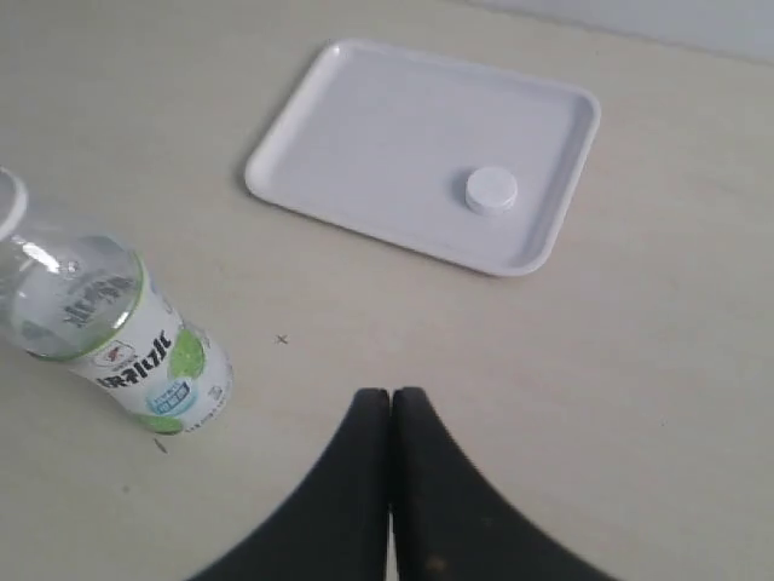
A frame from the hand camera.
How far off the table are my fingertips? 27.3cm.
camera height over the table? 39.4cm.
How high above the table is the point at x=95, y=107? 0.0cm.
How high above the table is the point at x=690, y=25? 1.9cm.
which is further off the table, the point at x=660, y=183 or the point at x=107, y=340 The point at x=107, y=340.
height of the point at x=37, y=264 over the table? 18.1cm.
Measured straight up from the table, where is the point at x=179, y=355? 7.5cm.
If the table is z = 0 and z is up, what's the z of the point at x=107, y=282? 15.4cm.
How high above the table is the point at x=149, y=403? 5.9cm.
